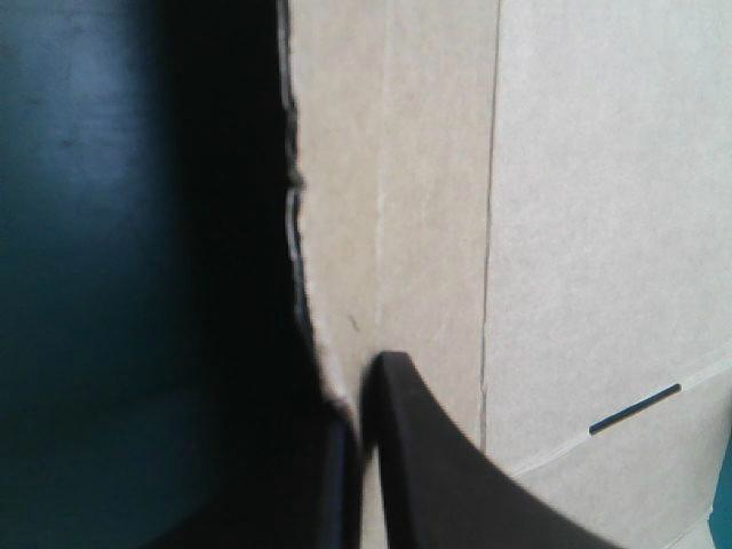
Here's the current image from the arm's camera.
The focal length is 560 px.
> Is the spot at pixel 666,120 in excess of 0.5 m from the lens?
No
